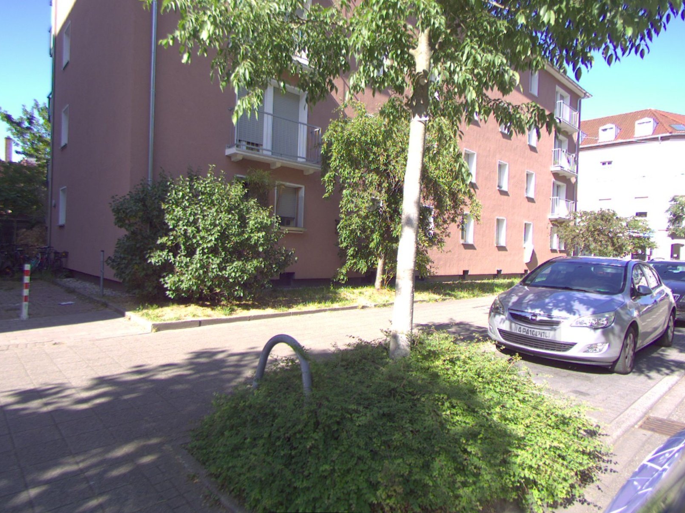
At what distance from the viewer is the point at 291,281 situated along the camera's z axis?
42.7ft

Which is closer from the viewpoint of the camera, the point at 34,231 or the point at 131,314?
the point at 131,314

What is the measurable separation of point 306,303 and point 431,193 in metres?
6.06

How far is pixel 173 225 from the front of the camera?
8066mm

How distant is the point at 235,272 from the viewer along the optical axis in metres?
8.01

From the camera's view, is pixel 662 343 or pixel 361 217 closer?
pixel 662 343

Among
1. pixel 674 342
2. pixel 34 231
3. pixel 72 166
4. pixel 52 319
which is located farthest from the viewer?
pixel 34 231

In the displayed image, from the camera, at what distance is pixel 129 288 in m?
8.13

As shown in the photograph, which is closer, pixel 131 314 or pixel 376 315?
pixel 131 314

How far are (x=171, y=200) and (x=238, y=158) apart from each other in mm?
3273

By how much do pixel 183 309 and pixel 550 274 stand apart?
639 cm

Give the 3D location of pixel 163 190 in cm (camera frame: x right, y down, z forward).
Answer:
(-383, -135, 882)

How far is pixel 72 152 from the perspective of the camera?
45.1 ft

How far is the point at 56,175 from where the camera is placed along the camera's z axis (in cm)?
1558

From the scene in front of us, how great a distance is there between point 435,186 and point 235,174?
605 centimetres

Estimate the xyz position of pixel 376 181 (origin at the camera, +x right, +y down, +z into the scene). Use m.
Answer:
(1.02, -2.17, 12.83)

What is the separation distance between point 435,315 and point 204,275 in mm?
4895

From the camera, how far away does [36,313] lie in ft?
24.4

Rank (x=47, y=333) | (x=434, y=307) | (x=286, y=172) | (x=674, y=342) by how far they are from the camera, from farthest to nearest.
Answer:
(x=286, y=172) > (x=434, y=307) > (x=674, y=342) > (x=47, y=333)

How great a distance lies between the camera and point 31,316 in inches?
281

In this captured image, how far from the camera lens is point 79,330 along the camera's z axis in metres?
6.37

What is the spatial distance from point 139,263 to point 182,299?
1237 mm

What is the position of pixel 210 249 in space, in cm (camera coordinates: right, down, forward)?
(-306, -15, 966)
